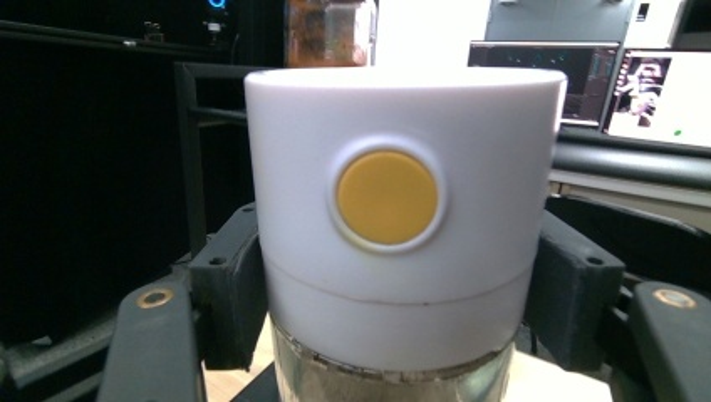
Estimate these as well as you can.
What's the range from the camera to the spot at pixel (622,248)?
0.82 metres
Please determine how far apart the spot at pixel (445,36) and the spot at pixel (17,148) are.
3.37 metres
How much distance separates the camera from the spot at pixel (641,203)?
1.27 metres
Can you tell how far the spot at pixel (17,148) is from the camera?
1.02 metres
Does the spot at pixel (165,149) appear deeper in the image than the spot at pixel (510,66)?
no
